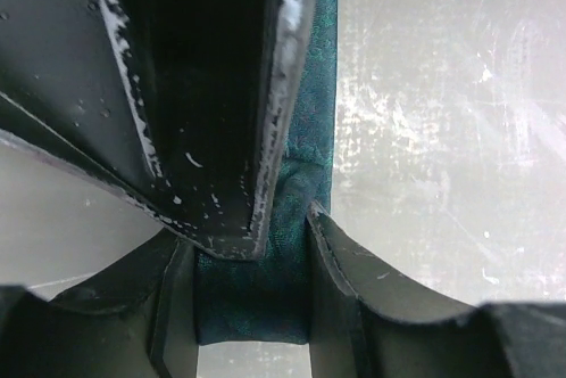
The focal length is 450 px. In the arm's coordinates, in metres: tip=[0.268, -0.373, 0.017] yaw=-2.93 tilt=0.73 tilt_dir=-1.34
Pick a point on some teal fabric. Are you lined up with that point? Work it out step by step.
Teal fabric: at (247, 301)
Where the gripper would land if lowered vertically: (254, 211)
Error right in the picture ≈ -0.001 m
Error up in the picture ≈ -0.018 m
Picture right, in the arm's axes = (cos(yaw), sin(yaw)) = (cos(-2.93), sin(-2.93)) = (-0.978, -0.210)
Picture up, in the arm's axes = (-sin(yaw), cos(yaw)) = (0.210, -0.978)
Move = error right × picture right + error up × picture up = -0.001 × (-0.978, -0.210) + (-0.018) × (0.210, -0.978) = (-0.003, 0.018) m
Target = tip + move = (0.268, -0.373) + (-0.003, 0.018) = (0.265, -0.355) m
Length of the move = √((-0.003)² + 0.018²) = 0.018 m
Lined up (within 0.02 m)? 0.018 < 0.02, so yes
